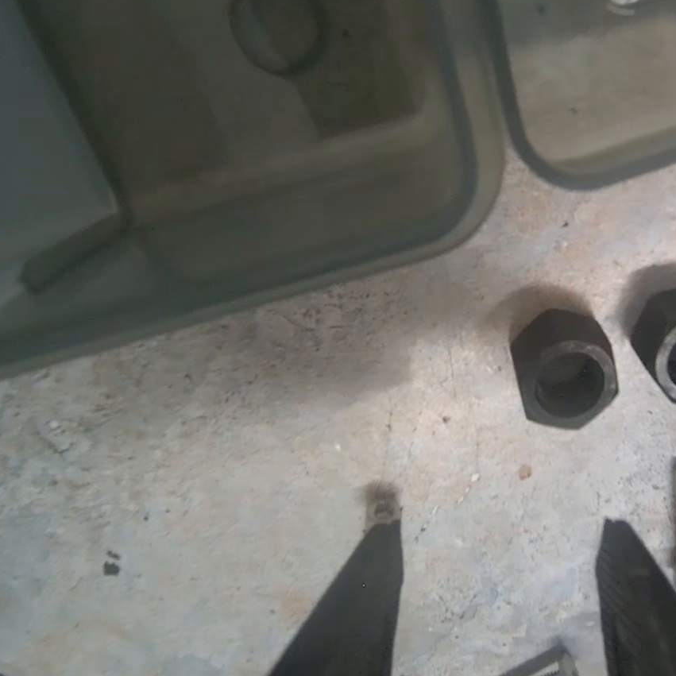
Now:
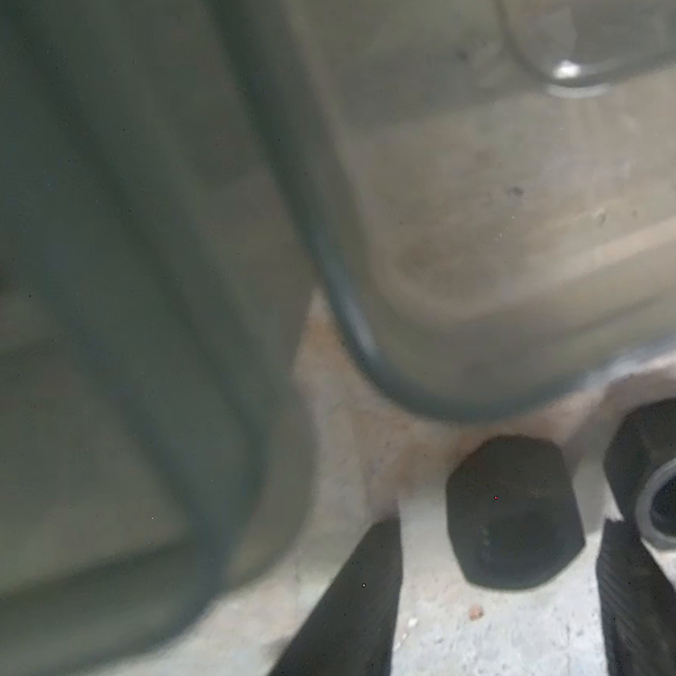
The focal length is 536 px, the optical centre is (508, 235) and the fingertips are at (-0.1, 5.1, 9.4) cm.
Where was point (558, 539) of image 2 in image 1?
[597, 384]
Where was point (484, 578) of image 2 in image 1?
[540, 415]
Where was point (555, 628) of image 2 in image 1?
[588, 494]
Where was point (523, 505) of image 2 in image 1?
[574, 348]
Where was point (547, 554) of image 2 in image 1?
[588, 396]
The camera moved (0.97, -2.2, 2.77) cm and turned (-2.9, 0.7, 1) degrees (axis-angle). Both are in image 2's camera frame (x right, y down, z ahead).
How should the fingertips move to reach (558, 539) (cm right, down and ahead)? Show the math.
Match in image 1: (597, 384)
Lens distortion: small
Without the rotation = (597, 384) rotated by (2.9, -0.7, -1) degrees = (592, 353)
Shift in y = 353 - 539 = -186 px
Pixels from centre = 353 - 235 = 118 px
Depth = (focal length * move down - pixels from centre * move ahead) / shift = (536 * (-2.2) - 118 * 2.77) / (-186) = (-1179.2 - 326.86) / (-186) = -1506.06 / (-186) = 8.1 cm
Right of the camera ~ 0.8 cm
Down from the camera ~ 4.3 cm
From the fingertips = (right, down, depth) - fingertips = (0.8, 4.3, 8.1) - (-0.1, 5.1, 9.4) = (0.9, -0.8, -1.3) cm
Between the fingers? maybe
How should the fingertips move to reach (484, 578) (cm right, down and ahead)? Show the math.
Match in image 1: (540, 415)
Lens distortion: small
Without the rotation = (540, 415) rotated by (2.9, -0.7, -1) degrees = (536, 385)
Shift in y = 385 - 578 = -193 px
Pixels from centre = 385 - 235 = 150 px
Depth = (focal length * move down - pixels from centre * move ahead) / shift = (536 * (-2.2) - 150 * 2.77) / (-193) = (-1179.2 - 415.5) / (-193) = -1594.7 / (-193) = 8.3 cm
Right of the camera ~ -0.4 cm
Down from the camera ~ 5.0 cm
From the fingertips = (right, down, depth) - fingertips = (-0.4, 5.0, 8.3) - (-0.1, 5.1, 9.4) = (-0.3, -0.1, -1.1) cm
Between the fingers? yes
